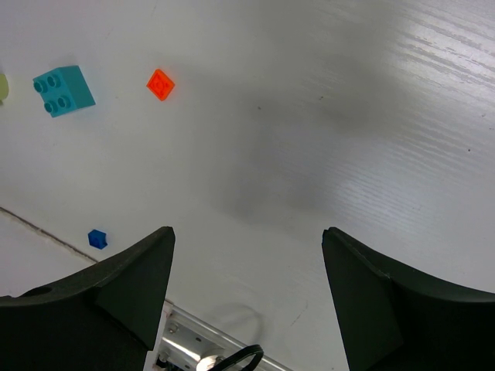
please estimate depth for the tiny orange lego seen at (160, 84)
Roughly is fine.
About 219 mm
Would you say the tiny blue lego seen at (63, 88) is wider than 20 mm? Answer yes or no.
Yes
Looking at the tiny orange lego seen at (160, 84), how wide is it? Roughly is fine.
About 17 mm
Depth to the tiny blue lego seen at (63, 88), please. Roughly is fine.
About 228 mm
